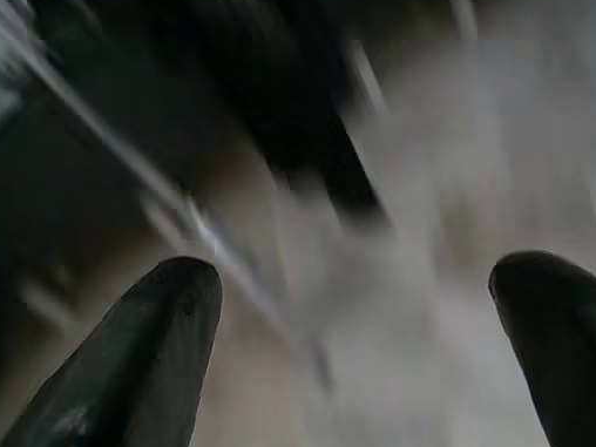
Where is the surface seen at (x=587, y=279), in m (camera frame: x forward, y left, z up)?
(0.080, -0.051, -0.010)

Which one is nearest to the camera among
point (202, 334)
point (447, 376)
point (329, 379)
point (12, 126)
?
point (202, 334)

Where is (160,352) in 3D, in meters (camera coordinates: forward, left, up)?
(0.068, 0.019, -0.018)

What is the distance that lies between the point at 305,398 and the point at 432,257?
1.171 ft

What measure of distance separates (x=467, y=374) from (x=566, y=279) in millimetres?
742

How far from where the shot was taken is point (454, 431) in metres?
0.71

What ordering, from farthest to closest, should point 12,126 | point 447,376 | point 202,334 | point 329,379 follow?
1. point 12,126
2. point 329,379
3. point 447,376
4. point 202,334

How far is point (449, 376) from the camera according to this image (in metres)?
0.76

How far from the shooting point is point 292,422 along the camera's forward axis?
830 mm

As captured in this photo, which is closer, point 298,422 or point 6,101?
point 298,422

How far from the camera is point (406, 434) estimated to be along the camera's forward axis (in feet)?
2.42

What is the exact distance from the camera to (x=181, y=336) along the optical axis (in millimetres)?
76

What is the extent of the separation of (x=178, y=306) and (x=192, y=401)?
2.0cm

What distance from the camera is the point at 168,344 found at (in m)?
0.07

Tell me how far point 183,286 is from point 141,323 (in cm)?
1.2

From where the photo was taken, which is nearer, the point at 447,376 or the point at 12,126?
the point at 447,376

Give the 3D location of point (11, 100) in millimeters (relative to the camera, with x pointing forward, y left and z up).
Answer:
(992, 564, 242)

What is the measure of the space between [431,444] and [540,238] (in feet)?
1.34

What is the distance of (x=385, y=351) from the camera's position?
830 mm

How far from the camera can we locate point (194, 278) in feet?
0.28

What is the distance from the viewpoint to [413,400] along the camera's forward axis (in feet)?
2.49

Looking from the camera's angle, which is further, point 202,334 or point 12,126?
point 12,126

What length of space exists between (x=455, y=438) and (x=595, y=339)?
741 mm
